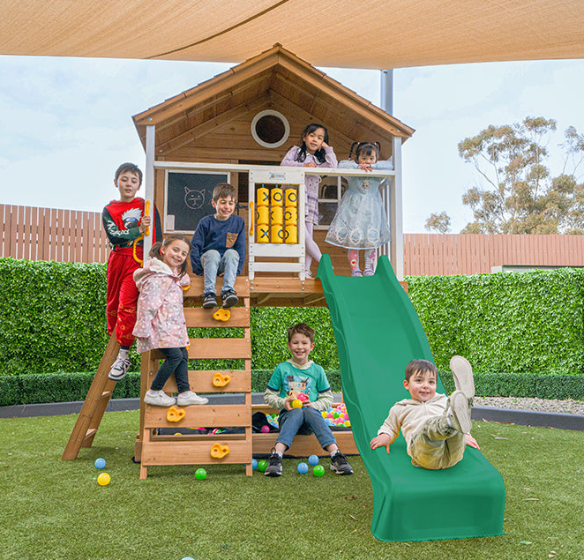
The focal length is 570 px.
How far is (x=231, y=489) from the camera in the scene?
4192 millimetres

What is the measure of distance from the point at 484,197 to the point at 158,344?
29.8 metres

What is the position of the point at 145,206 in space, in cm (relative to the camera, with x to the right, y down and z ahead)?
(-146, -72, 574)

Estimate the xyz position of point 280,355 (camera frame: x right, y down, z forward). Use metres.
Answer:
(-0.22, 1.51, 11.41)

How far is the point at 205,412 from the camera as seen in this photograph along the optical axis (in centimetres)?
479

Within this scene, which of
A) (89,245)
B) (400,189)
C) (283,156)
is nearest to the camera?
(400,189)

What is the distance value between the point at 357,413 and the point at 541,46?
18.0 feet

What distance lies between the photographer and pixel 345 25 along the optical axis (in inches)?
273

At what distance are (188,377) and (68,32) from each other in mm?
4191

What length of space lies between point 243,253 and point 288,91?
9.59ft

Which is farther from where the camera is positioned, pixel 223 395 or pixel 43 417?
pixel 223 395

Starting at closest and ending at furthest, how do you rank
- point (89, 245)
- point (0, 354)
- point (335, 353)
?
point (0, 354) < point (335, 353) < point (89, 245)

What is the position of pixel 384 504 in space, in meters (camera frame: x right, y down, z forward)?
(0.52, 1.27, 3.20)

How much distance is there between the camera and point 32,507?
369cm

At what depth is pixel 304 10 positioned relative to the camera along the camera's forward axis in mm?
6612

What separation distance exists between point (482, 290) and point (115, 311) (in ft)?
25.4

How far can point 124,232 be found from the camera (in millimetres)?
5629

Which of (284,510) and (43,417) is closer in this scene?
(284,510)

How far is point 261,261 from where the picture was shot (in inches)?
240

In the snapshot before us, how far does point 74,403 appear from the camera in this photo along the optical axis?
30.2 ft

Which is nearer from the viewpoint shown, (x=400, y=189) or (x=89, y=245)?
(x=400, y=189)

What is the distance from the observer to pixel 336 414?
6.98m

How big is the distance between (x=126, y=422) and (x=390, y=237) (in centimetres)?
455
